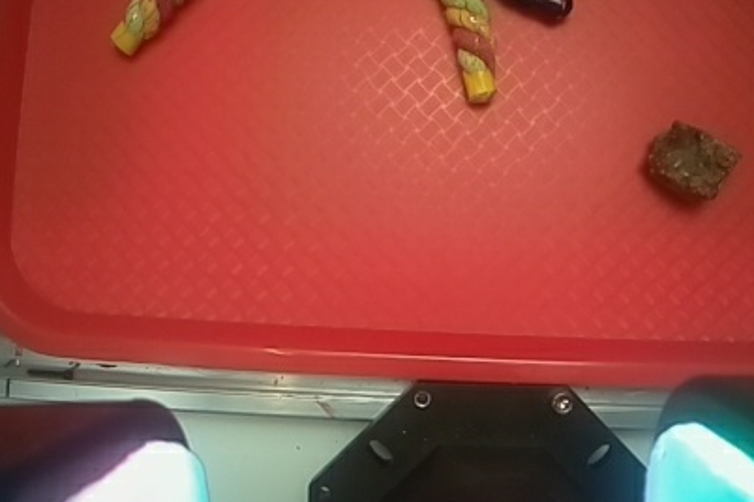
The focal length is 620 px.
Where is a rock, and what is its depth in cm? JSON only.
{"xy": [694, 162], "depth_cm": 26.4}
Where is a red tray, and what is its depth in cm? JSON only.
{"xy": [402, 311], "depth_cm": 28.1}
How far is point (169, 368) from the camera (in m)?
0.29
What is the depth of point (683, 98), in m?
0.28
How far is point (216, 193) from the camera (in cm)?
28.8
